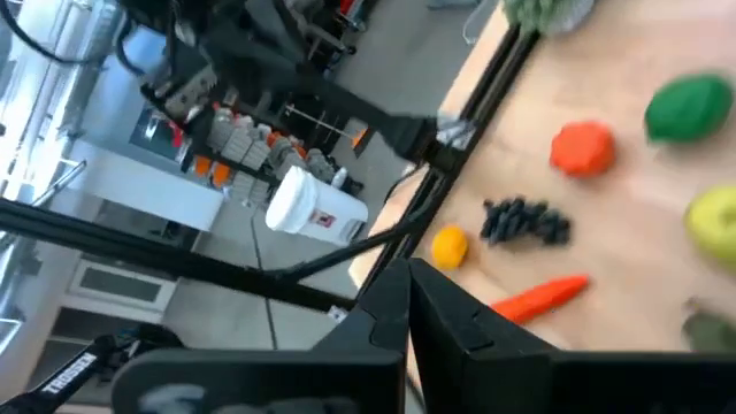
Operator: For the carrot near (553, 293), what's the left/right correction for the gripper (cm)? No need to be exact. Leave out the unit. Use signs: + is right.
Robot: 22
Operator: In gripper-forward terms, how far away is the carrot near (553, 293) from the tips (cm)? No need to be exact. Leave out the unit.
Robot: 31
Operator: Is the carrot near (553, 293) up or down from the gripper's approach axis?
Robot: down
